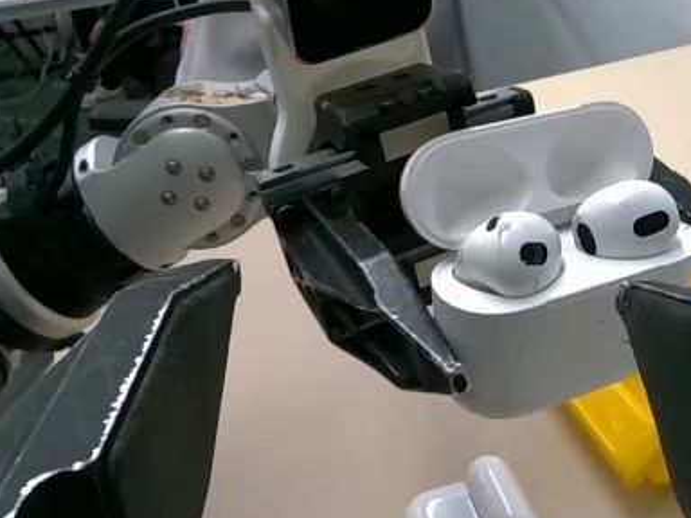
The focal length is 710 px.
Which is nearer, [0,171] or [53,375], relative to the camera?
[53,375]

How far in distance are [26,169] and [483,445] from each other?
0.765 ft

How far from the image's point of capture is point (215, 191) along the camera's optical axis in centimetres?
26.2

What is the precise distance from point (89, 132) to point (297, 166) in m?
0.149

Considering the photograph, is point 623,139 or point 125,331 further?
point 623,139

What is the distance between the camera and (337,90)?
0.617ft

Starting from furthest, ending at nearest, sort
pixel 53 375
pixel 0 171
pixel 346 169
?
pixel 0 171 → pixel 346 169 → pixel 53 375

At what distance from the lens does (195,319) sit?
8.1 cm

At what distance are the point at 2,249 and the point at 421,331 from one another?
0.204m

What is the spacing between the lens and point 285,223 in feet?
0.571

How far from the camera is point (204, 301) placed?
84mm

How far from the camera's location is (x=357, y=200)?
0.577 feet

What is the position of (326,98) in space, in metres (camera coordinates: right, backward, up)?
(-0.005, -0.186, 0.042)

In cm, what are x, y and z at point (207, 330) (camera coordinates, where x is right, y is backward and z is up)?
(-1.6, -8.6, -0.8)

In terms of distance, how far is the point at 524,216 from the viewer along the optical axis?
5.03 inches

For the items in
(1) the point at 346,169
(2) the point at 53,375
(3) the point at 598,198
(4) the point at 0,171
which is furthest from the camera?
(4) the point at 0,171

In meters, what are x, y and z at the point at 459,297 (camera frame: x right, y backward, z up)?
(0.021, -0.129, -0.007)

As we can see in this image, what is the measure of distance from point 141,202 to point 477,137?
15.5 cm

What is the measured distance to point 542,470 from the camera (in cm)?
32.2

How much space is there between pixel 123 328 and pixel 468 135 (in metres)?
0.091

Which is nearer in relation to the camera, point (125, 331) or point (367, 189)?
point (125, 331)

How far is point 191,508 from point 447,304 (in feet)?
0.211

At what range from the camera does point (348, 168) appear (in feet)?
0.571
